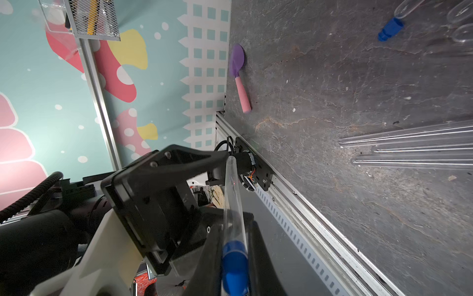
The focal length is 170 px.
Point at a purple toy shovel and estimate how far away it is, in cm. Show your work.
Position in the image: (237, 59)
Opposite edges: (235, 44), (244, 112)
Apparent span = √((244 − 235)² + (112 − 44)²) = 69 px
Physical span ≈ 20.7 cm
Distance = focal length × physical span / apparent span = 170 × 20.7 / 69 = 51.0 cm
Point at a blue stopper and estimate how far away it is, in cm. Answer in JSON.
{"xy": [395, 25], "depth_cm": 18.8}
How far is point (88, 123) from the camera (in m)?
0.556
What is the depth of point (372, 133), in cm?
23.3
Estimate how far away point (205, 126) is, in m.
0.758
